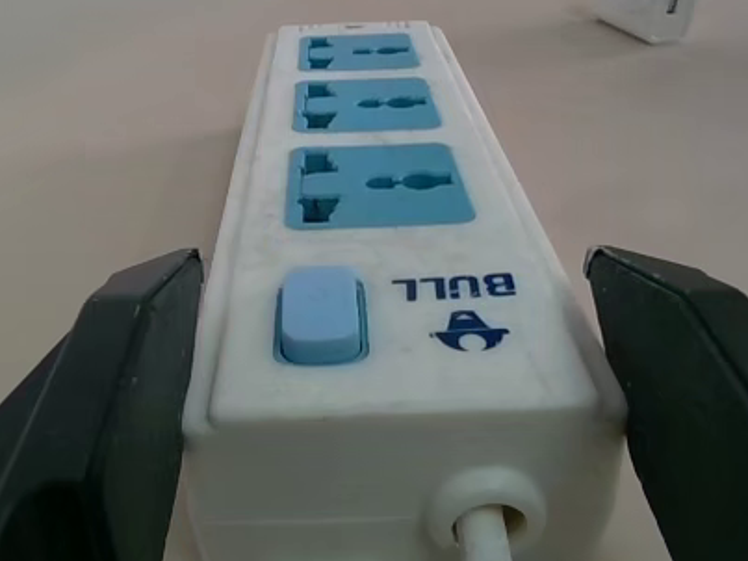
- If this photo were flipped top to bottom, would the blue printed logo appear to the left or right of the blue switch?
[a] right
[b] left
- [a]
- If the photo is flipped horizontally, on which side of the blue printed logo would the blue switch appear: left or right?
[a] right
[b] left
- [a]
